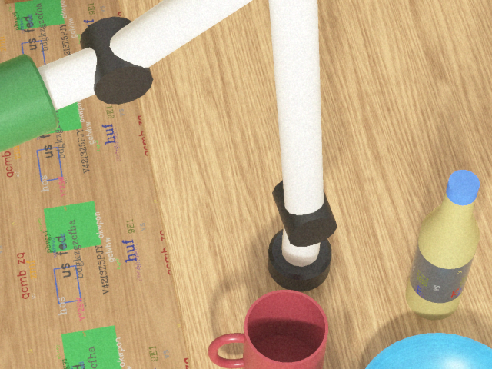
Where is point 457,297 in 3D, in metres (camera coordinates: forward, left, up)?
(1.487, -0.225, -0.120)

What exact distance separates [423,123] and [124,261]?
101.3 centimetres

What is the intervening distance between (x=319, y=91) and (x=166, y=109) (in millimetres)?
436

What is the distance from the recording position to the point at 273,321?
146.9 cm

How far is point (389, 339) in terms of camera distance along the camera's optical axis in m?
1.504

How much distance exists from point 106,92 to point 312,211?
0.290 meters

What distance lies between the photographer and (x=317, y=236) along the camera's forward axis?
144.5 centimetres

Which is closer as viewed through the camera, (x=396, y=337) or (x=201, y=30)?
(x=201, y=30)

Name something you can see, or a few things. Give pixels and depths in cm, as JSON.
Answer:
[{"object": "mug", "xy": [278, 334], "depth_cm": 149.8}]

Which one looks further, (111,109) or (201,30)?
(111,109)

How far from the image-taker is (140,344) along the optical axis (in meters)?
2.461

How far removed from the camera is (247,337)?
1.389 m

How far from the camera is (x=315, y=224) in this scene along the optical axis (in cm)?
142.2

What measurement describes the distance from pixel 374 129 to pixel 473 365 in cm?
32.7

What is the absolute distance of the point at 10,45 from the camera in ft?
9.221

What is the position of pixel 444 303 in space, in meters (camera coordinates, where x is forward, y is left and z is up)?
(1.486, -0.211, -0.126)

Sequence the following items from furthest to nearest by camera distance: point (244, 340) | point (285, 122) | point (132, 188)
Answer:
point (132, 188), point (244, 340), point (285, 122)

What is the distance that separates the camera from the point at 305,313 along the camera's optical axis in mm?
1441
